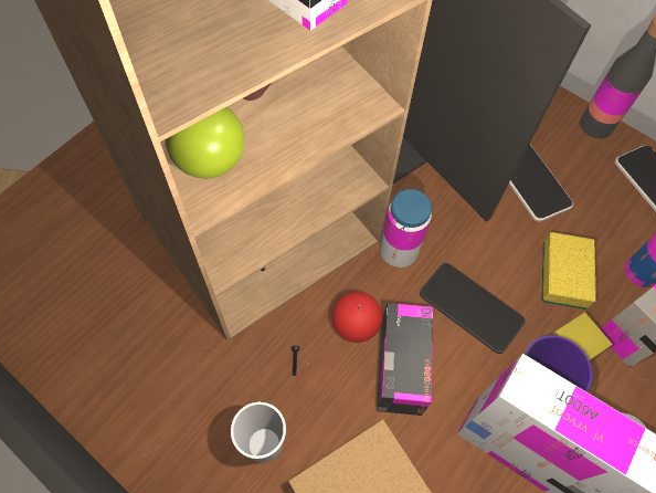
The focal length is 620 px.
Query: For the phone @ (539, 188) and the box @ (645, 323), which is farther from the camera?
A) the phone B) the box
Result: A)
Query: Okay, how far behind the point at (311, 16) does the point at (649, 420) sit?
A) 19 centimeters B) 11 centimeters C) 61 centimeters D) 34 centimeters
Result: D)
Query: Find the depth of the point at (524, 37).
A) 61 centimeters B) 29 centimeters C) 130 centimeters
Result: A)
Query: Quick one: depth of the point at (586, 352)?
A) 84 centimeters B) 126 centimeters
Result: A)
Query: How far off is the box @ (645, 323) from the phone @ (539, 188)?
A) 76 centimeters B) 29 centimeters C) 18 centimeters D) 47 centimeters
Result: B)
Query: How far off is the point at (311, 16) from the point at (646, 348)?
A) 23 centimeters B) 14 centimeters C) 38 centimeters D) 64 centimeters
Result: D)
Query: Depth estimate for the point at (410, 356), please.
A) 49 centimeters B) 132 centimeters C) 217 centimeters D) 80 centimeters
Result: D)
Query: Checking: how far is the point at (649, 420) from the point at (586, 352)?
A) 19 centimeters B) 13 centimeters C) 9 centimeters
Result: B)
